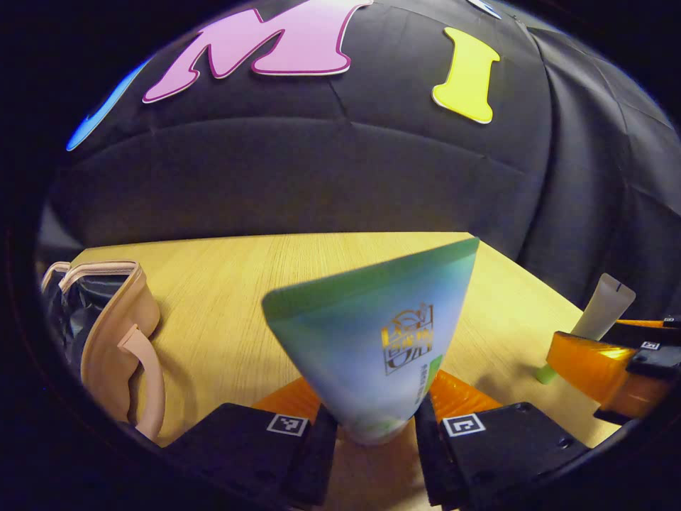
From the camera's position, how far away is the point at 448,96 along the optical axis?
29.1cm

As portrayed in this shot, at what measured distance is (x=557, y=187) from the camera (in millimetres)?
401

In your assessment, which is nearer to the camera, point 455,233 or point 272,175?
point 272,175

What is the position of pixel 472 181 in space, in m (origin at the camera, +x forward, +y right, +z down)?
(0.405, 0.276, -0.186)

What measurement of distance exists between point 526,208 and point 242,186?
2.260ft

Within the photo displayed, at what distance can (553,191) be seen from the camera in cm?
41.7

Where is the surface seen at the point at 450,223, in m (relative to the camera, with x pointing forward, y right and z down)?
(0.467, 0.246, -0.085)

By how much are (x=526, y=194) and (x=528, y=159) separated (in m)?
0.11

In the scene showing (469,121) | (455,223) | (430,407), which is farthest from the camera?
(455,223)

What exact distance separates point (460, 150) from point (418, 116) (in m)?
0.12

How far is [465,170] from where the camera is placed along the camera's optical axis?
38.8cm

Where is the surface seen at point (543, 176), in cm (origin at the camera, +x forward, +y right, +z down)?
(40.5, 55.0, -26.3)

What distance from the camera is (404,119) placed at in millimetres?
314

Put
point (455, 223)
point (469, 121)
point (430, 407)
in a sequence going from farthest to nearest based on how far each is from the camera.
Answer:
point (455, 223)
point (469, 121)
point (430, 407)

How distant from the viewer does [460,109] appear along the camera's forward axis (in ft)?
1.01

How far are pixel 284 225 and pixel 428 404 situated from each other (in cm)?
39.1

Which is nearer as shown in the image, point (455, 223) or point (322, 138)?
point (322, 138)

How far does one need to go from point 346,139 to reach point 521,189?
470 mm

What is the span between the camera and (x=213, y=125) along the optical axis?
0.27 metres

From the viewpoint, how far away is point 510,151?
0.37m

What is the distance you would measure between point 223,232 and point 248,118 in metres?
0.24

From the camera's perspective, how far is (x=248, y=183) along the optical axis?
34.2 cm

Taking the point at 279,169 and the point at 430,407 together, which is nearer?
the point at 430,407
